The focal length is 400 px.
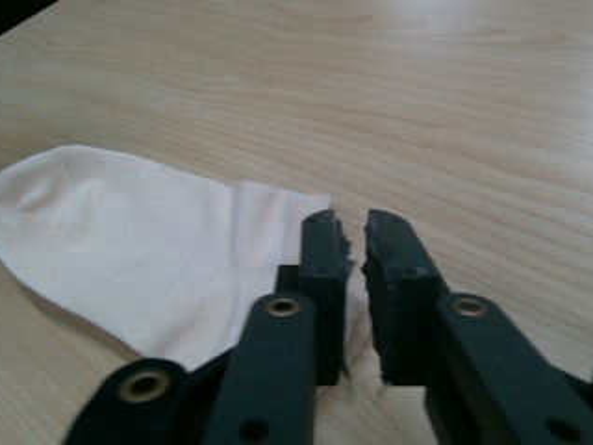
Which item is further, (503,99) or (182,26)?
(182,26)

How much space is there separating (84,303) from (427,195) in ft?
0.514

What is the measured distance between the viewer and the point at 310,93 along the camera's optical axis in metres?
0.245

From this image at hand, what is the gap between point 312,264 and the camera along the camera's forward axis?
0.078 m

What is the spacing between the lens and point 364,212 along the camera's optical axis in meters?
0.181

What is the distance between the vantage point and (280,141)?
22.4 centimetres

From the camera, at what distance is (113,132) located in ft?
0.885

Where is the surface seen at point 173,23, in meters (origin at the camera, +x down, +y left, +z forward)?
(-0.173, 0.106, 0.355)

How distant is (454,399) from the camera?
63 mm

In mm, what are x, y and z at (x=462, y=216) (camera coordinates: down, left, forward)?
(-3, -70, 167)

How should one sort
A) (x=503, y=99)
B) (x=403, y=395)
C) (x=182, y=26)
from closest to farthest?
(x=403, y=395)
(x=503, y=99)
(x=182, y=26)

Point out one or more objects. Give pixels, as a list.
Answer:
- cuff (302,223)

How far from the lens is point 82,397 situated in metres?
0.159

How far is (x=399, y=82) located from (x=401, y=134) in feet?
0.149

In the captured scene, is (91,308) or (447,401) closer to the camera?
(447,401)

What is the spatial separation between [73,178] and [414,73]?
191 millimetres

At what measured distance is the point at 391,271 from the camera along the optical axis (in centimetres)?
7.3

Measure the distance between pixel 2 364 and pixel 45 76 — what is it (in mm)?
264
